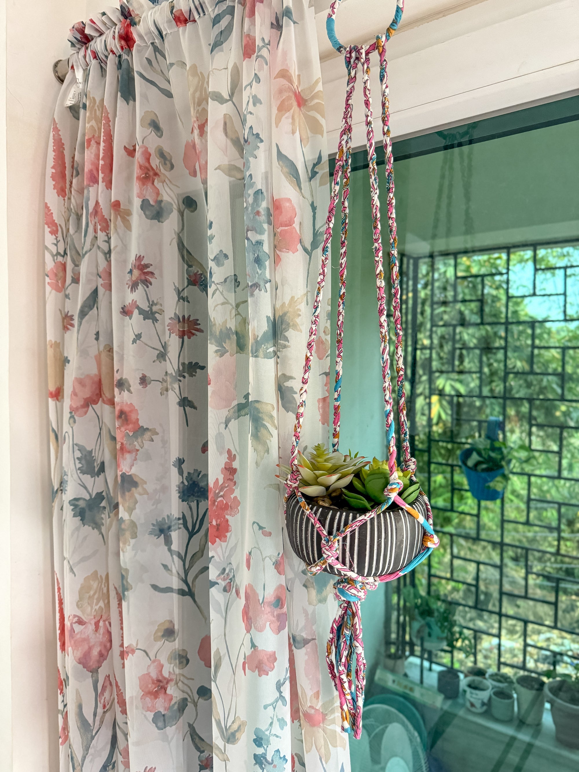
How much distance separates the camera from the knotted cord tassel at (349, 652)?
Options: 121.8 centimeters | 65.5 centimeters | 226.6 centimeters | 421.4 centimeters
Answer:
65.5 centimeters
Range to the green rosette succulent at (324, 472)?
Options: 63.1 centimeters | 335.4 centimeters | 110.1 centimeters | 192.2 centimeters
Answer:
63.1 centimeters
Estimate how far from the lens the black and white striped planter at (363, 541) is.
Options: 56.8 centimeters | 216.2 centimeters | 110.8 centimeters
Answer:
56.8 centimeters
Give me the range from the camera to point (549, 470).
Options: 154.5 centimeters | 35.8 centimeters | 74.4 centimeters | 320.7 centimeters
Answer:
74.4 centimeters
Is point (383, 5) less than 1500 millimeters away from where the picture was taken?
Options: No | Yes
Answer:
Yes
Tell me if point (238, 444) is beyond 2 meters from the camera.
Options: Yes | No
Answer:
No
